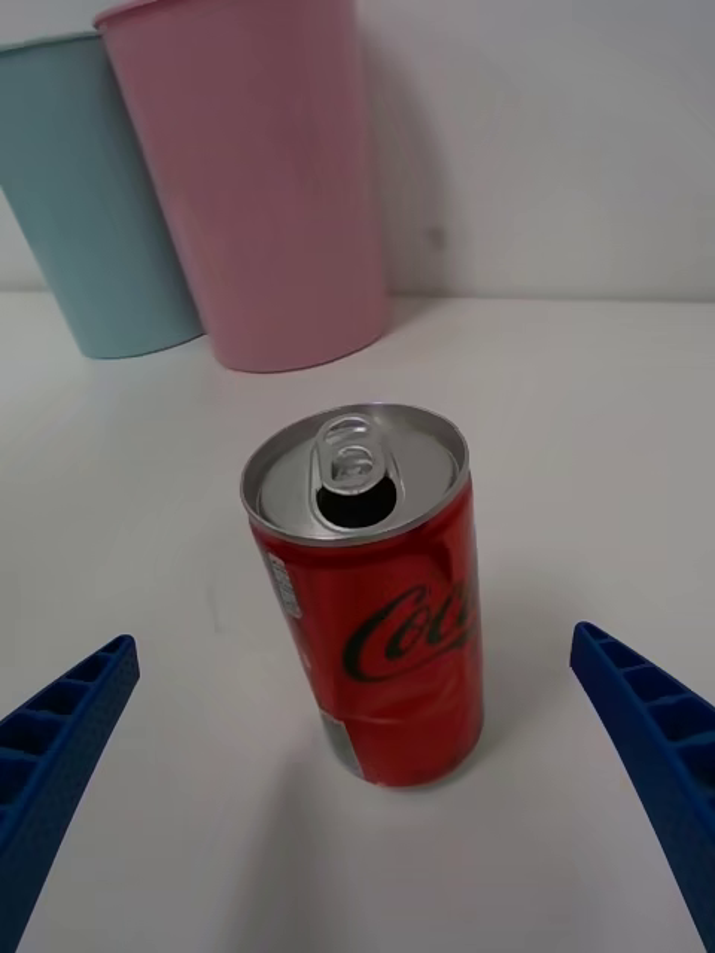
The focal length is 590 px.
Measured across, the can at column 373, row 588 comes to 0.047 m.
